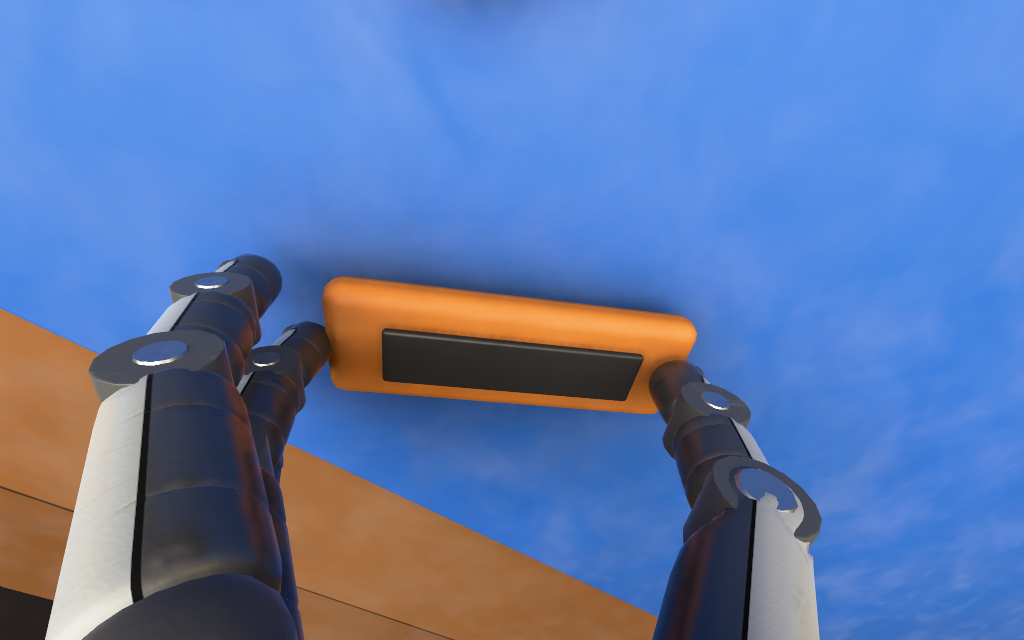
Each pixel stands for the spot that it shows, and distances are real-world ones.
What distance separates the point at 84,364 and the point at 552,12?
0.228 m

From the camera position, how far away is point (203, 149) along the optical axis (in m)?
0.120

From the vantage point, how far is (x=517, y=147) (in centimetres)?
12.2

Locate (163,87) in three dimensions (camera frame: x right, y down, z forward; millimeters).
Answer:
(-100, -67, 111)

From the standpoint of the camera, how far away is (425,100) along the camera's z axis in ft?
0.377

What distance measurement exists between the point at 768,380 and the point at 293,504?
0.253 metres

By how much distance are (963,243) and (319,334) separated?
0.233 m

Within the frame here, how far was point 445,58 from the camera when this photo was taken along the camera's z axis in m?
0.110

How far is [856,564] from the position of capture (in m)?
0.253

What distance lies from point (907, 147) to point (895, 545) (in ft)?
0.838

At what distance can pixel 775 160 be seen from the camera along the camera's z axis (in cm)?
12.7

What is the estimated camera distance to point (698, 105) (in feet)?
0.387

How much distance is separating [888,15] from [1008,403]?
197 millimetres

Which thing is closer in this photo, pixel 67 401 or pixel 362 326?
pixel 362 326

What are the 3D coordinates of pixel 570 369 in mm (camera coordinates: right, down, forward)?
(21, 17, 136)

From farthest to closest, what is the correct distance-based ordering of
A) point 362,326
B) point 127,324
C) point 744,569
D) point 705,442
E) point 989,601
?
point 989,601, point 127,324, point 362,326, point 705,442, point 744,569

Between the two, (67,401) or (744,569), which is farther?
(67,401)

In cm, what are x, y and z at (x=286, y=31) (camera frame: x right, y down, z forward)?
(-6.2, -7.9, 10.6)

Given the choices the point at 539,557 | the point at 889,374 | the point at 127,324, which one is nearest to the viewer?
the point at 127,324

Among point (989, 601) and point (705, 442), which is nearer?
point (705, 442)

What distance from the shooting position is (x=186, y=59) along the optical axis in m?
0.108

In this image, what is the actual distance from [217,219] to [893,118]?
22.1 cm

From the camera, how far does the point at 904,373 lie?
174 mm
